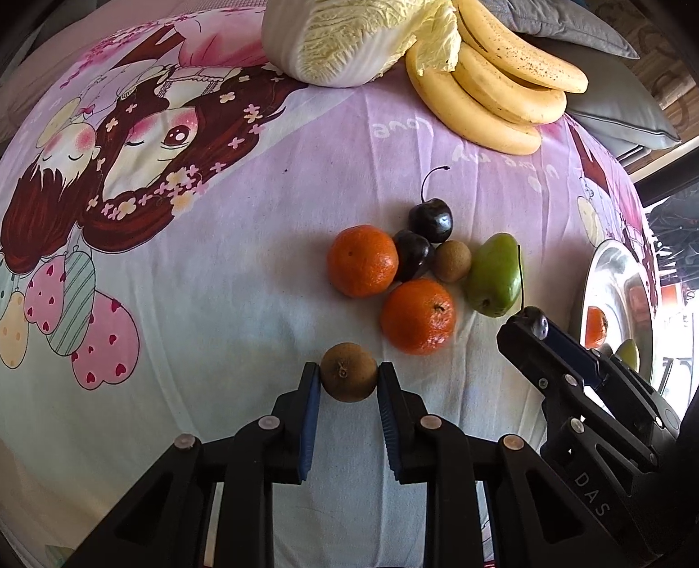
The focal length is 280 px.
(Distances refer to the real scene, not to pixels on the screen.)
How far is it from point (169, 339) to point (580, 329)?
0.27 meters

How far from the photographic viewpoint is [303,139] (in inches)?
6.63

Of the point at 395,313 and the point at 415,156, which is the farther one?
the point at 415,156

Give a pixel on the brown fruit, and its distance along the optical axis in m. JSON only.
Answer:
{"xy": [348, 378], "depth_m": 0.109}

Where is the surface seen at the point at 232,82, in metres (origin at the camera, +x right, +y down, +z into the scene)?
(-0.097, -0.171, 0.171)

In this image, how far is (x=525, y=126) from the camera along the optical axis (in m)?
0.19

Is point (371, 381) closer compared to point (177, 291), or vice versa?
point (371, 381)

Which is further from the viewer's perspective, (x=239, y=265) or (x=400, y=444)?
(x=239, y=265)

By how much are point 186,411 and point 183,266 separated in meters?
0.08

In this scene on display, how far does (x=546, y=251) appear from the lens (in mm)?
191

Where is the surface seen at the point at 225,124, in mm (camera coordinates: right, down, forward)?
(-89, -117, 162)

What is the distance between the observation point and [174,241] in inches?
5.54

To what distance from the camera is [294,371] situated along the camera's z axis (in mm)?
140

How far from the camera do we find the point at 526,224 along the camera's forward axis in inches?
7.53

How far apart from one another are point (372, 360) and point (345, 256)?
0.168ft

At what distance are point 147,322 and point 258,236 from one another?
3.30 inches

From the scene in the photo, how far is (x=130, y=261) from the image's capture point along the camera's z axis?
0.435 feet

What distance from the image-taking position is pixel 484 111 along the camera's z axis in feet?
0.59
